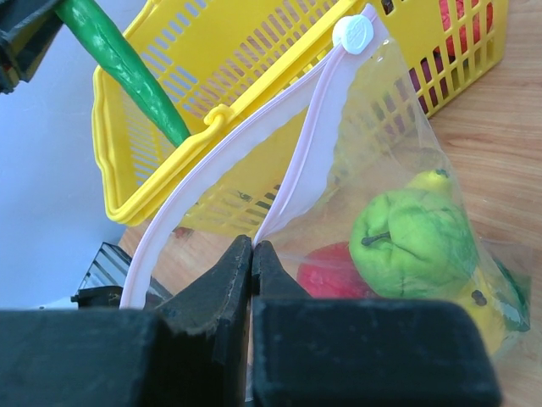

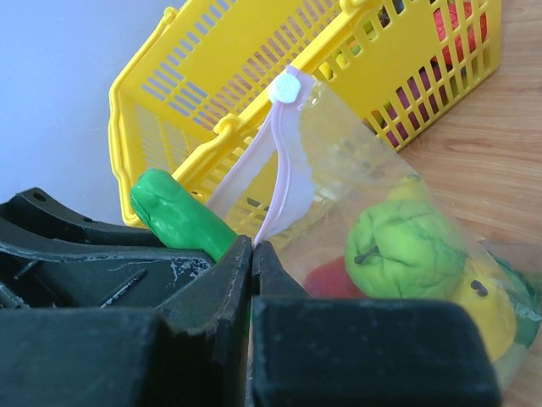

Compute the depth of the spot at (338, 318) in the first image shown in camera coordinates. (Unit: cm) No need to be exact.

The distance between the lens and the spot at (338, 318) in the first image shown is 3cm.

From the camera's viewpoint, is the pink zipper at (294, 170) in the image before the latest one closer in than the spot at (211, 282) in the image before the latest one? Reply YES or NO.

NO

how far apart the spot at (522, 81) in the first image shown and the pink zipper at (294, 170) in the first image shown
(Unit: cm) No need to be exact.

Between the spot at (522, 81) in the first image shown and the pink zipper at (294, 170) in the first image shown, the distance is 40cm.

